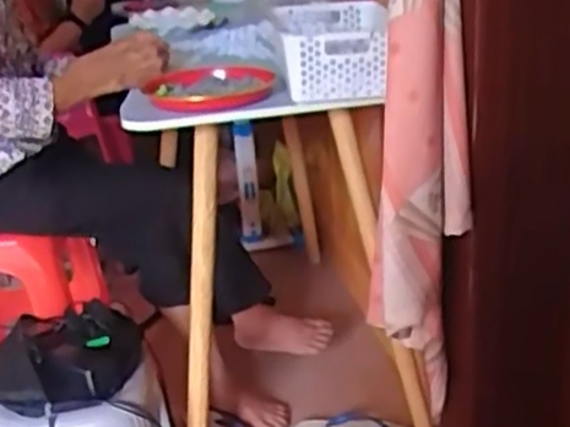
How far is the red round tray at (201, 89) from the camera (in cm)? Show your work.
Opposite edges: (142, 92), (276, 83)
True span ≈ 22.5 cm
Span in the image = √((276 − 142)² + (92 − 83)²) = 134 px
Focal length ≈ 830 px
Depth = focal length × true span / span in the image = 830 × 22.5 / 134 = 139.4 cm
